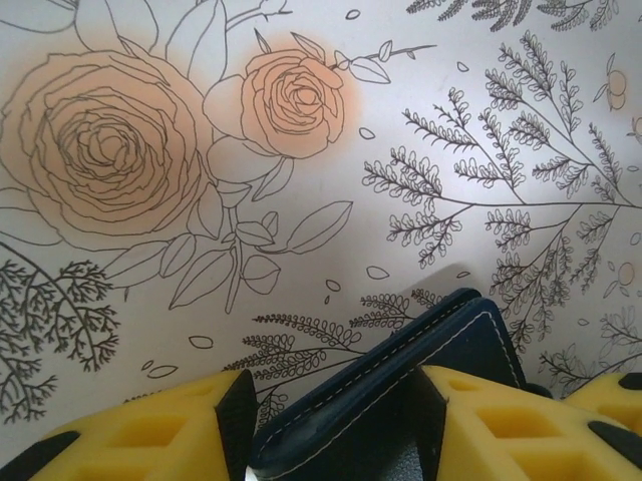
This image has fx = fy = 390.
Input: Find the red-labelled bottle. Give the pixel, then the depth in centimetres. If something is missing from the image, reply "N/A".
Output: N/A
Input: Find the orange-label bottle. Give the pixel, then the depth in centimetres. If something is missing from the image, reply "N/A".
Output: N/A
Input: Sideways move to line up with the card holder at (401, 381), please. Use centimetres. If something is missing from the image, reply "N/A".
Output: Estimate: 1.7 cm to the right.
